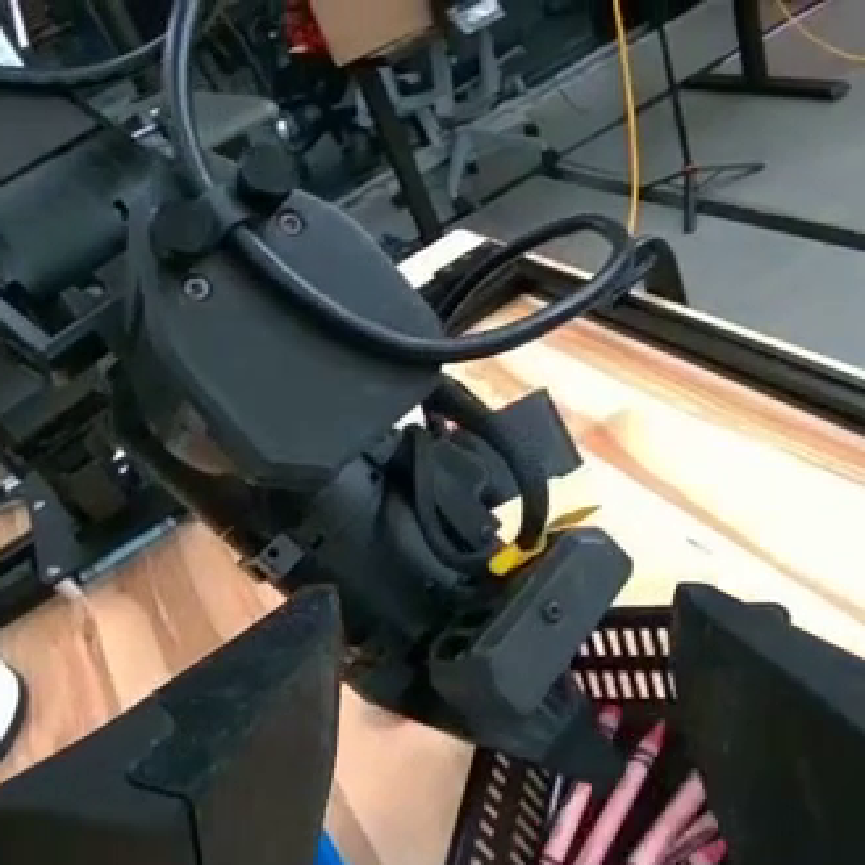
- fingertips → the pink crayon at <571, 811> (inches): 10
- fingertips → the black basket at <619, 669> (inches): 11
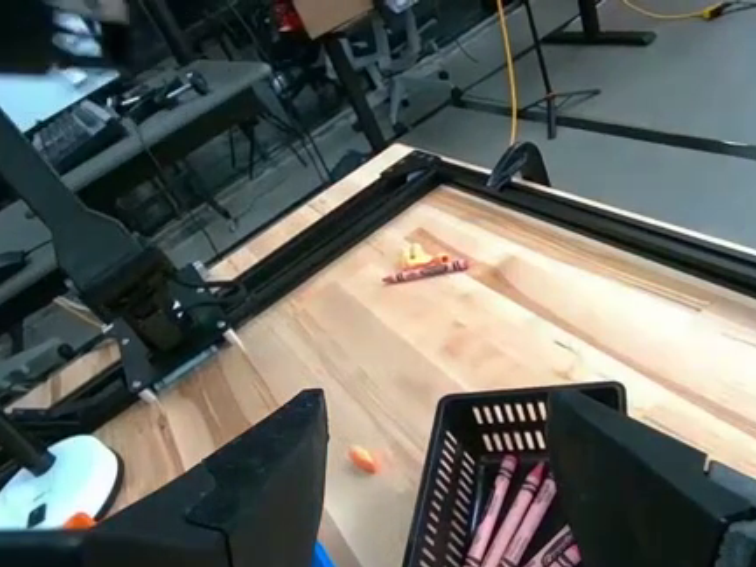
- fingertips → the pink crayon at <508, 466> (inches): 11
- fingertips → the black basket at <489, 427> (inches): 11
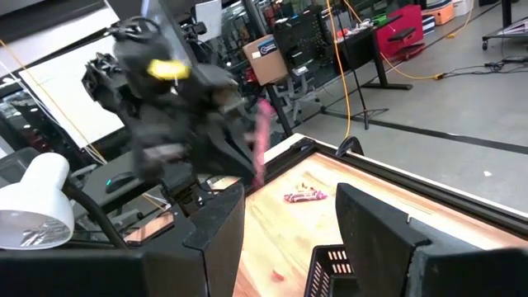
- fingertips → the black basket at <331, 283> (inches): 14
